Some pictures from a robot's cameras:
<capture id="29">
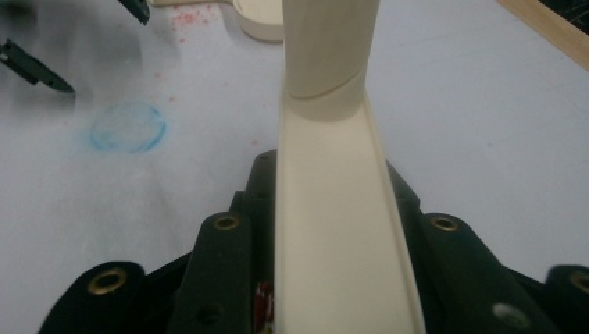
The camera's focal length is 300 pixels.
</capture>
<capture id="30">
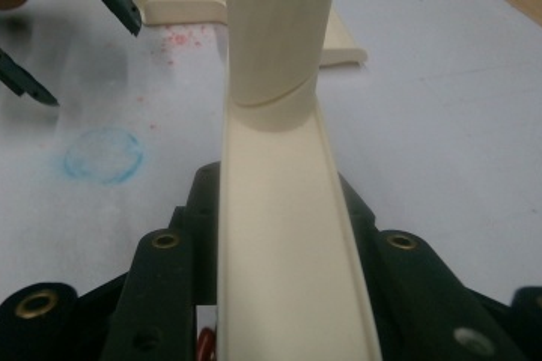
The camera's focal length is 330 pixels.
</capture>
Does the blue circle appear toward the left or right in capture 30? left
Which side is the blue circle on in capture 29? left
